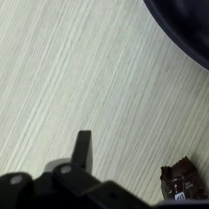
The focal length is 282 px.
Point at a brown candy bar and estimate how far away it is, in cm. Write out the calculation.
Position in the image: (183, 181)
Edge pixels: (161, 189), (201, 176)
Span in pixels = sqrt((201 - 161)^2 + (189 - 176)^2) = 42 px
True span ≈ 3.3 cm
Distance from the camera = focal length * true span / span in pixels = 282 * 3.3 / 42 = 22.2 cm
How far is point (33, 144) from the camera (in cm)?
28.4
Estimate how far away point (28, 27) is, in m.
0.30
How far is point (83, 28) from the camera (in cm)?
27.6
